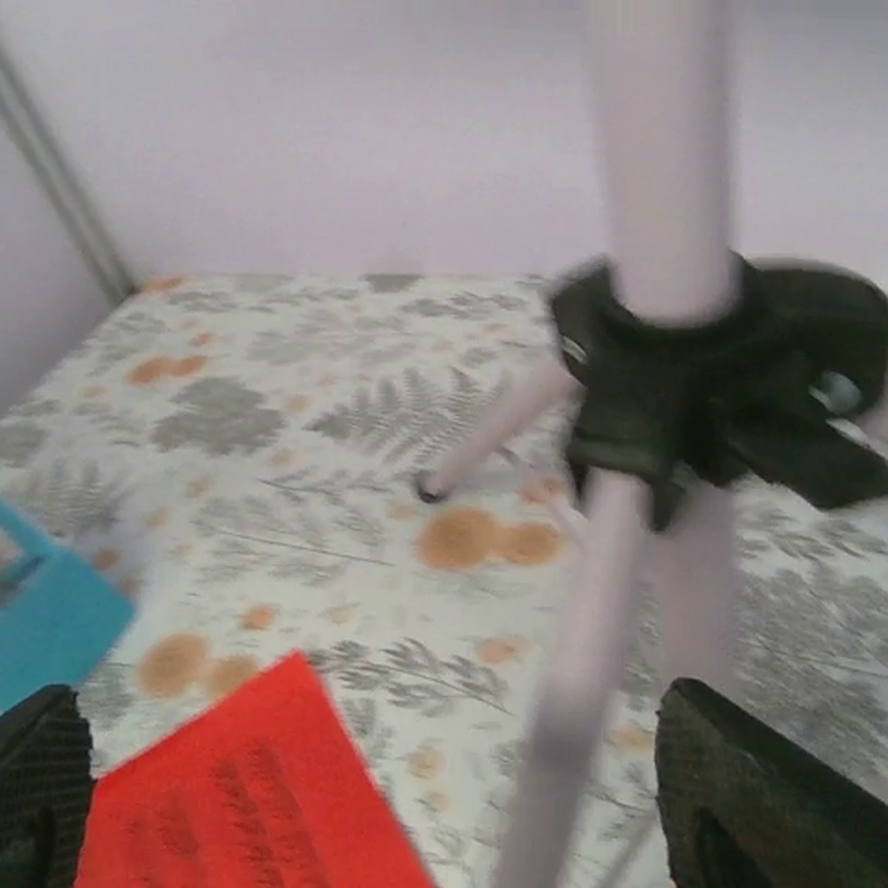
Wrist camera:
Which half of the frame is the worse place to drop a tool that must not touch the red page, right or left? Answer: left
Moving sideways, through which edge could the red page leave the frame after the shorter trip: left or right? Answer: left
